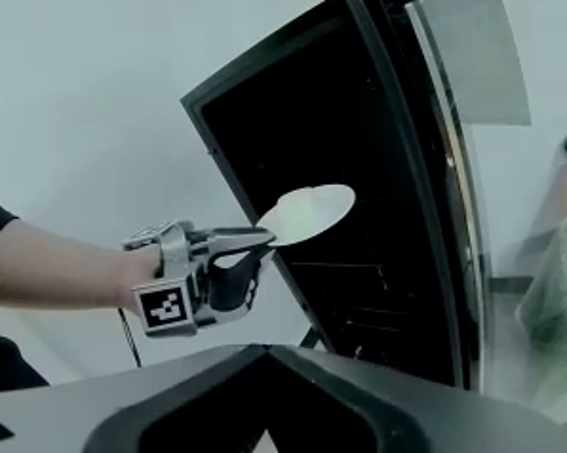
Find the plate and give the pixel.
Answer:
(305, 212)

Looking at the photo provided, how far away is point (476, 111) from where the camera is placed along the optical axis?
201 millimetres

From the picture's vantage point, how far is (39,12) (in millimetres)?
481

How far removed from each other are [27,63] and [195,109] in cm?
50.4

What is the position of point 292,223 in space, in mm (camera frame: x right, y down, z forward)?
(12, -4, 386)

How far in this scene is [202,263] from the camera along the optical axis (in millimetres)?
335

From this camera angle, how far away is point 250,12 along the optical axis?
821mm

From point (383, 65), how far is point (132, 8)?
0.868m

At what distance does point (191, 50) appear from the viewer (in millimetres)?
804

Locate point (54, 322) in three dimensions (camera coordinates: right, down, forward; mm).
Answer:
(-536, 236, 551)

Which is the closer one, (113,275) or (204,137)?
(113,275)

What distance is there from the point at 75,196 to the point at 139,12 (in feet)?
1.936

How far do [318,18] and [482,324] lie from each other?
42.8cm

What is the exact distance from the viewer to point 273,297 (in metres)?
1.019

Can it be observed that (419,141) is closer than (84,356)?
Yes

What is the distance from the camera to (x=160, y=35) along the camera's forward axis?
73.1 centimetres

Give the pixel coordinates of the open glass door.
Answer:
[566,12]

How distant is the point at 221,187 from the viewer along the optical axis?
89.7cm

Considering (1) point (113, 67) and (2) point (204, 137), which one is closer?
(2) point (204, 137)
